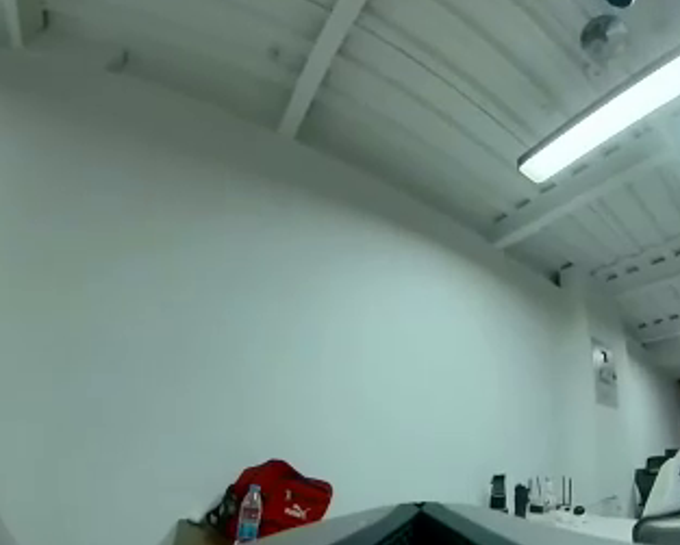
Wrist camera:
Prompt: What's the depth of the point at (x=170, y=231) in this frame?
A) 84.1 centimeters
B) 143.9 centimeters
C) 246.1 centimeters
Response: B) 143.9 centimeters

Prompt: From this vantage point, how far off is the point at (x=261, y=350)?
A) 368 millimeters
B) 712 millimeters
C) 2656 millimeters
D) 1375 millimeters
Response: D) 1375 millimeters

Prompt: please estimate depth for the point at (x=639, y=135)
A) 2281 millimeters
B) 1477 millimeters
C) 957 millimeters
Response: B) 1477 millimeters

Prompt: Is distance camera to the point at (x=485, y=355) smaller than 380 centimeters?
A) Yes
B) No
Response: A) Yes

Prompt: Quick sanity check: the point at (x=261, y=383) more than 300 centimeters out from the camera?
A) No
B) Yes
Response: A) No

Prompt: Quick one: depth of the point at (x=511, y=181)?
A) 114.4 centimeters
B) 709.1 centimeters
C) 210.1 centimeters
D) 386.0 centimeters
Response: C) 210.1 centimeters

